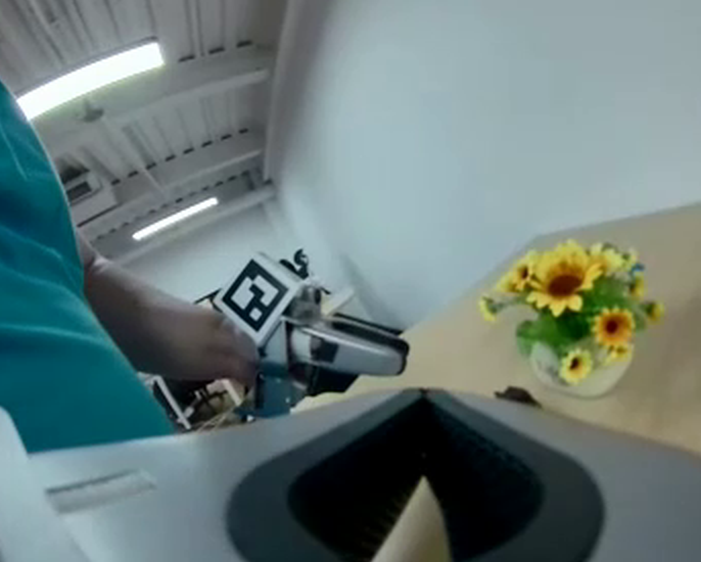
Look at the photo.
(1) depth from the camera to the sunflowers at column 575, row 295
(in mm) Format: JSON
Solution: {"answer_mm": 238}
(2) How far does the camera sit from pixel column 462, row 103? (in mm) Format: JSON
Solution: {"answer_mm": 984}
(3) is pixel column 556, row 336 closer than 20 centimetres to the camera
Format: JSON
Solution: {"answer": false}
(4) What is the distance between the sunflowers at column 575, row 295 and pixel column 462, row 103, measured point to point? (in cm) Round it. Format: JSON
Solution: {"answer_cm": 103}
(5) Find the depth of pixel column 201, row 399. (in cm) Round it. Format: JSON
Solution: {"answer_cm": 383}
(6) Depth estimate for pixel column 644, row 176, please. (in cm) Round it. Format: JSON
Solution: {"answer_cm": 54}
